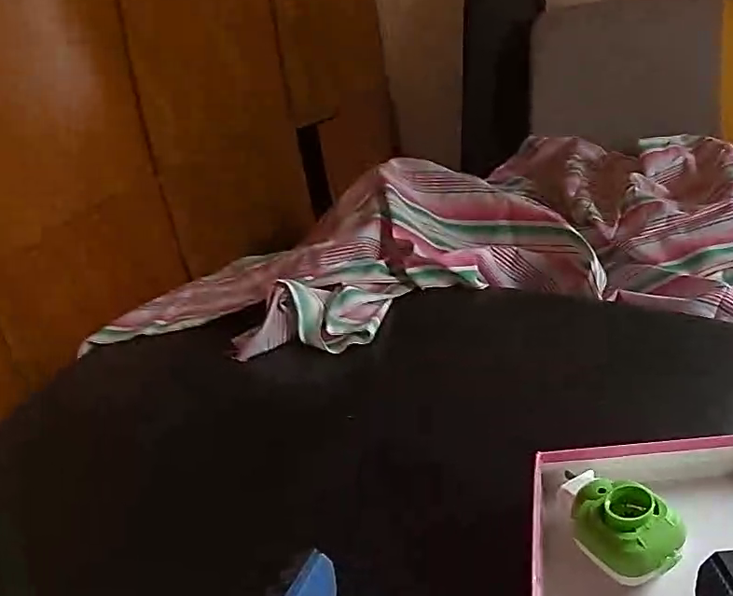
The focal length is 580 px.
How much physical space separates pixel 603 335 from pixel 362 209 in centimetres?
41.5

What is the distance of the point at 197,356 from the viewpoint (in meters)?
0.681

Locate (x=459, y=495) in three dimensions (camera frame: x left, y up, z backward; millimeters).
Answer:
(-61, -134, -370)

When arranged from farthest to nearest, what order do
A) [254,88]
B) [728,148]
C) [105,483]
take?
[254,88]
[728,148]
[105,483]

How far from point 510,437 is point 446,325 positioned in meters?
0.195

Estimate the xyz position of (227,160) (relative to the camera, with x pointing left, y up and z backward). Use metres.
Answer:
(0.294, 0.283, -1.135)

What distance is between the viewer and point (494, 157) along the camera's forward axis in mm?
1204

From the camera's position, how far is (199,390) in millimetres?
603

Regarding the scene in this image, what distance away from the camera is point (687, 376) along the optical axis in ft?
1.378

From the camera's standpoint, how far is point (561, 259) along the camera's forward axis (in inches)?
25.44

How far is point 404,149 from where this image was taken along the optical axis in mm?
1598

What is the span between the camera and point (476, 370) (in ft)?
1.652

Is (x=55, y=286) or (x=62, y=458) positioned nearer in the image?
(x=62, y=458)

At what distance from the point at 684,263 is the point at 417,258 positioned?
325 mm

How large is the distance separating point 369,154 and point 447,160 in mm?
217

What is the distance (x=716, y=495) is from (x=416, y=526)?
0.652ft

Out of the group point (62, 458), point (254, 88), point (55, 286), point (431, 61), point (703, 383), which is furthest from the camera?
point (431, 61)

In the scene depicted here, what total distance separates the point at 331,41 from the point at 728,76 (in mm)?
905

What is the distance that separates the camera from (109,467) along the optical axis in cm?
52.0

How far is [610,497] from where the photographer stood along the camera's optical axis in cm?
27.4

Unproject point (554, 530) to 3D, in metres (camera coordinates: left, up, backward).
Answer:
(-0.109, -0.138, -0.308)

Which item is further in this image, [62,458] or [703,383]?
[62,458]

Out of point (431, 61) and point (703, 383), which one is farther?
point (431, 61)
